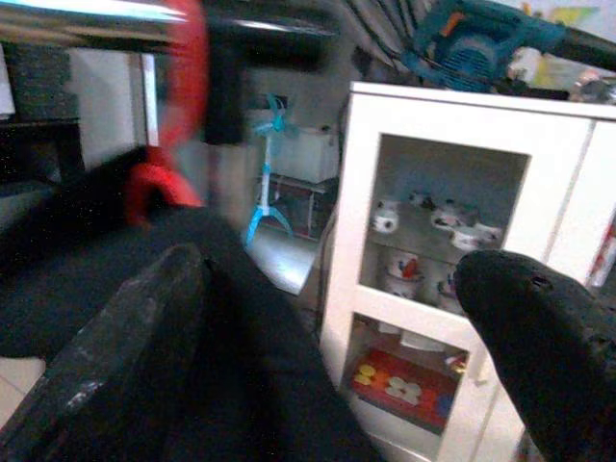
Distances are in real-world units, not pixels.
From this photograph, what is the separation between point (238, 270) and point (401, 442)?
0.863m

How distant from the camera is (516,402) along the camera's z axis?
0.081 meters

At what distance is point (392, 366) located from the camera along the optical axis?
85.8 cm

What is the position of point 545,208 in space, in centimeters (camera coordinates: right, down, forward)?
(33.0, -2.5, 53.6)

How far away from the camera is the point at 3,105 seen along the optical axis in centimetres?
107.7

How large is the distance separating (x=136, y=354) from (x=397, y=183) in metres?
0.713

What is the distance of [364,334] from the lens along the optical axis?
0.828 meters

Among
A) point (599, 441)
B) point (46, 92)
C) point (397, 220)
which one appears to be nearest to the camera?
point (599, 441)

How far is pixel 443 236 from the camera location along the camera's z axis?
2.367 feet

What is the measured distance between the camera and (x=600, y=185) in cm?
50.3

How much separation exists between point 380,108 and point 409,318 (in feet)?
1.291

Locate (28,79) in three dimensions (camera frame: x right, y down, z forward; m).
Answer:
(-0.816, -0.428, 1.128)

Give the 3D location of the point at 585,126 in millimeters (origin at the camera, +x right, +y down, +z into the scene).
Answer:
(351, -126, 488)

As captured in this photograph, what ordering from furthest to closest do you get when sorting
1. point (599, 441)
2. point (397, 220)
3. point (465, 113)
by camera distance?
point (397, 220) → point (465, 113) → point (599, 441)

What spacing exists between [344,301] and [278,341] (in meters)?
0.697

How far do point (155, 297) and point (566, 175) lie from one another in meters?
0.582

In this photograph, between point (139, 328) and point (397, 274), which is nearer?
point (139, 328)

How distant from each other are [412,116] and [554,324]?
57.5 cm

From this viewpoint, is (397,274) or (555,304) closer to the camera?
(555,304)

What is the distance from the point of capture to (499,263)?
0.286 ft

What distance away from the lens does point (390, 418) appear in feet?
2.761

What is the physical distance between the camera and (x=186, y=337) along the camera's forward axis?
80 millimetres

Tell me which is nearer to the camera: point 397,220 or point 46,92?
point 397,220
